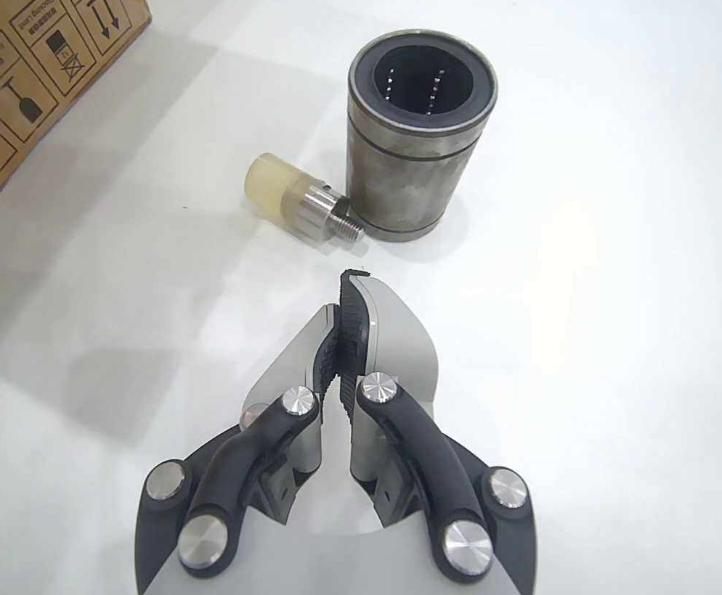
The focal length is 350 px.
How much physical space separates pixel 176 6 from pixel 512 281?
29.1 cm

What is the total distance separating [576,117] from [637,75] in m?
0.070

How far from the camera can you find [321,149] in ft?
0.633

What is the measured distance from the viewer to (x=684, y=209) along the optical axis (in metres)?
0.194

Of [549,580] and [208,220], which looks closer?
[549,580]

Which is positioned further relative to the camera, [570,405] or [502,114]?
[502,114]

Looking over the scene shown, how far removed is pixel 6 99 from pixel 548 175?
29.3cm

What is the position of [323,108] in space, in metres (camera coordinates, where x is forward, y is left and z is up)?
(0.202, 0.022, 0.109)

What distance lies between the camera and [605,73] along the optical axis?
0.225 metres

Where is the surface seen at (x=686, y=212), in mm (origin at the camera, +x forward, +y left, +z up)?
(194, -179, 46)

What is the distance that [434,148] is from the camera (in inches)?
4.76

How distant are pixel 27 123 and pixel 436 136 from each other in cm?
22.4

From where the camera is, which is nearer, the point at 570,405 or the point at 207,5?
the point at 570,405

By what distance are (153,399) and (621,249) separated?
23.4 cm

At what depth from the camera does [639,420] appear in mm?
157

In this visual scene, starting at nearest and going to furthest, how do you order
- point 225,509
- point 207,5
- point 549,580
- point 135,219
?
point 225,509
point 549,580
point 135,219
point 207,5

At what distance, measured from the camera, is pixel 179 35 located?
0.717 feet

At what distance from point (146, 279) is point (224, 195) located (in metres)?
0.057

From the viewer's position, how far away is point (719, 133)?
8.50 inches

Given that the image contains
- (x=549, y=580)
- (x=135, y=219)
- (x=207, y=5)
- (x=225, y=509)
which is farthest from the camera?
(x=207, y=5)

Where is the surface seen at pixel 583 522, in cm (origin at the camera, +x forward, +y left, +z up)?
(14.4, -8.8, -8.9)

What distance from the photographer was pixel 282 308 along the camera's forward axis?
0.537 ft

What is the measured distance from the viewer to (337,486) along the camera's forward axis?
143mm
